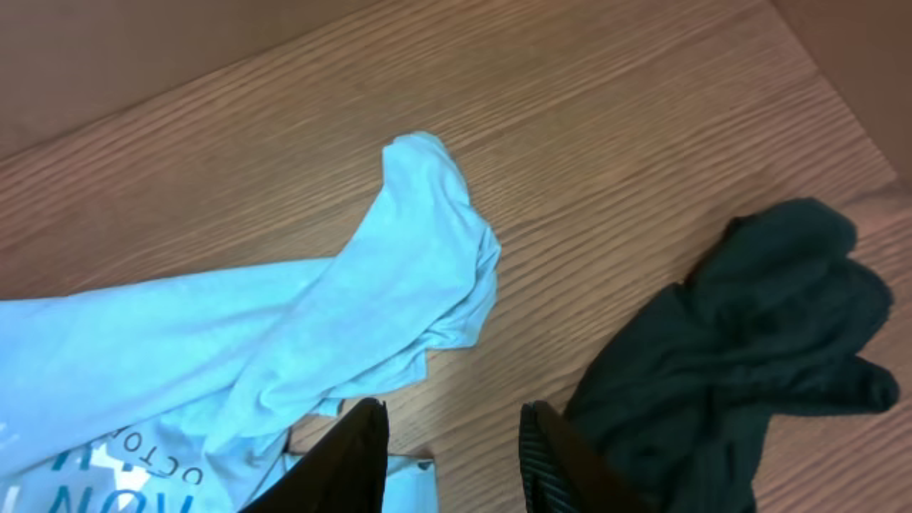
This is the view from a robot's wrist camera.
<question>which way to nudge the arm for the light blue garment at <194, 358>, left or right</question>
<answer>left</answer>
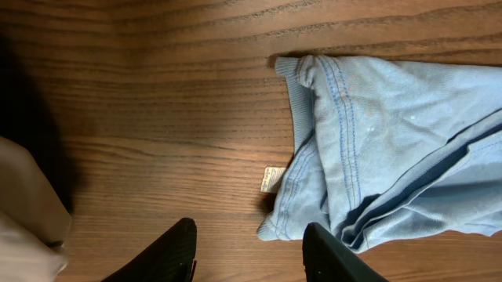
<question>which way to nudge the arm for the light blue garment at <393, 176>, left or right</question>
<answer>right</answer>
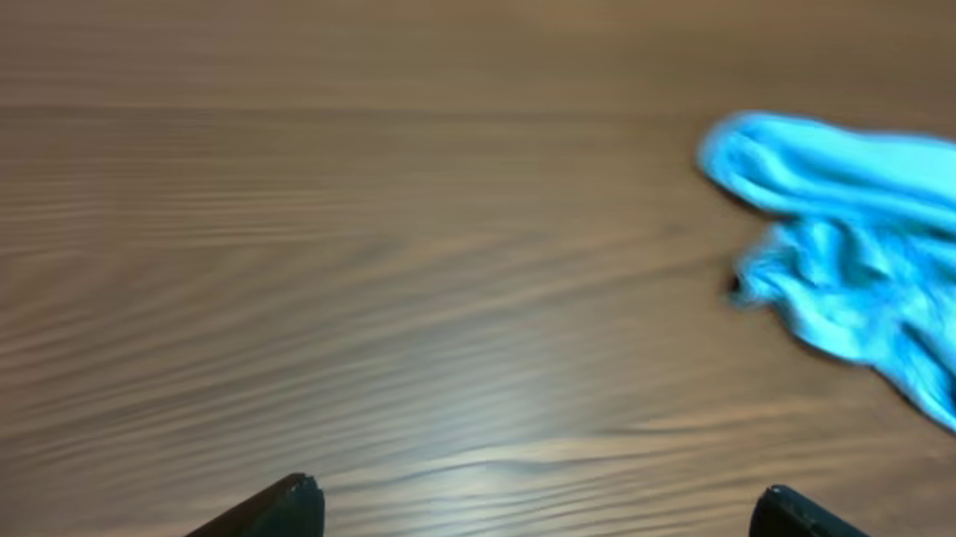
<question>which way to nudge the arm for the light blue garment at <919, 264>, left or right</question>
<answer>right</answer>
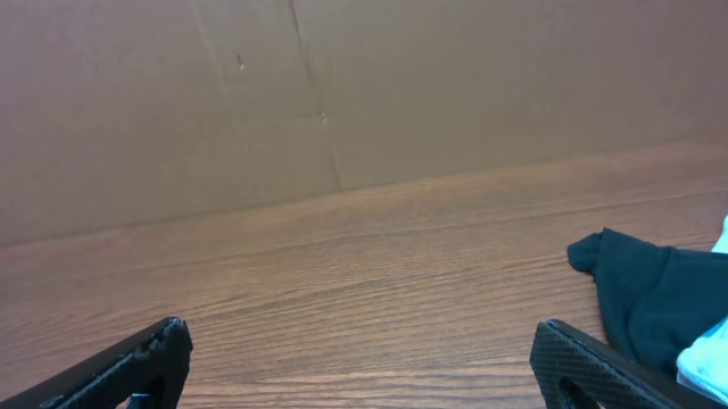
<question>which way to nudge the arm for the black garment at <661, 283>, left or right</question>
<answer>right</answer>
